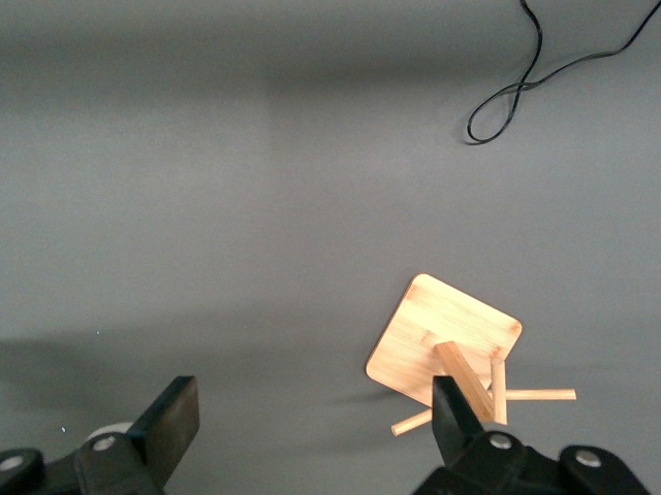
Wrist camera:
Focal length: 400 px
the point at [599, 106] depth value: 49.8 cm
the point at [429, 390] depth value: 54.8 cm
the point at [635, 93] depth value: 49.5 cm
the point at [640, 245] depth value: 51.9 cm
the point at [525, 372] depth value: 54.6 cm
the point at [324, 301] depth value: 54.3 cm
